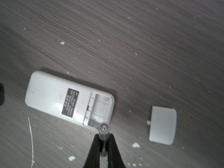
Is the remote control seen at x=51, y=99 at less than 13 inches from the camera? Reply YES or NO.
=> YES
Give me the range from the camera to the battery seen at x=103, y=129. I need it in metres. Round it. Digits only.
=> 0.08
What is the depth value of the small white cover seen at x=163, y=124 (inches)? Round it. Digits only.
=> 6
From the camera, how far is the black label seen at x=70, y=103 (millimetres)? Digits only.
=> 131
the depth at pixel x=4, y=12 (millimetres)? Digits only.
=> 151
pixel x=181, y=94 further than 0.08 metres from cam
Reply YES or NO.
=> YES
